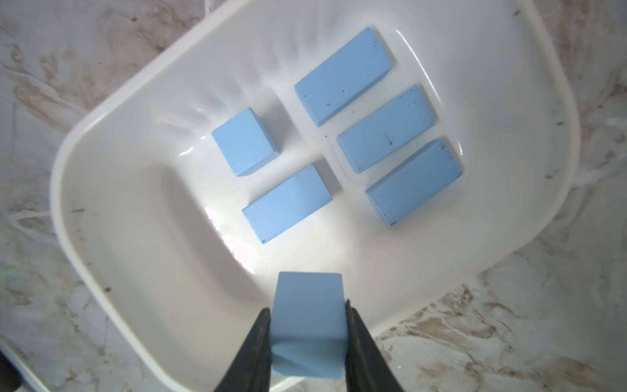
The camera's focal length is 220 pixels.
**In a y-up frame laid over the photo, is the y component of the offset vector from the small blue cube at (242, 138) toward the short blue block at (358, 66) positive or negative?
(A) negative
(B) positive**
(B)

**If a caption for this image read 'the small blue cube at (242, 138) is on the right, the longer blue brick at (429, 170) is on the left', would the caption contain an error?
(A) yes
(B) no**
(A)

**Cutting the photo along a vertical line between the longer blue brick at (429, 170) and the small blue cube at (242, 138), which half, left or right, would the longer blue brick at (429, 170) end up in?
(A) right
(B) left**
(A)

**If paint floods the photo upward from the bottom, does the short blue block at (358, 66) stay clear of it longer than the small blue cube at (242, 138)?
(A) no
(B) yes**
(B)

